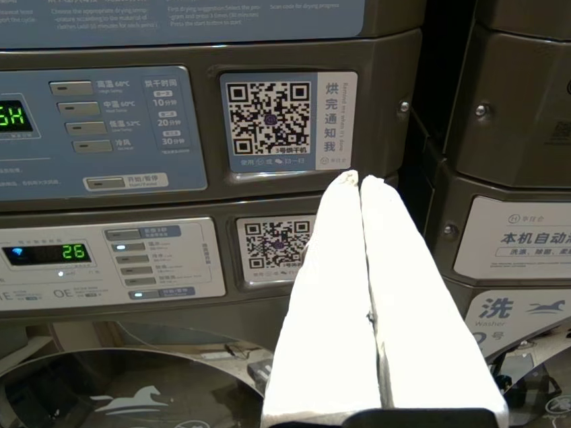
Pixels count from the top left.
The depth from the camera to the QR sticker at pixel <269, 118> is 341 millimetres.
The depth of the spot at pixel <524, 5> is 300 millimetres.
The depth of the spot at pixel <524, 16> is 304 millimetres.
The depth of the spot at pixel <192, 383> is 596 millimetres.
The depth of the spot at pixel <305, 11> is 292 millimetres.
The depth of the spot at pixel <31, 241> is 405 millimetres.
